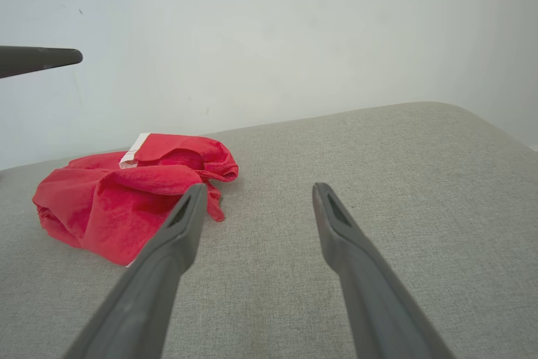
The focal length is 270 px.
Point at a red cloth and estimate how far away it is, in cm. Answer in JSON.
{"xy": [105, 203], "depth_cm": 22.5}
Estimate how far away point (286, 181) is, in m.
0.317
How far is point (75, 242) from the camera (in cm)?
26.4
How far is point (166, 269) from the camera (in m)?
0.072
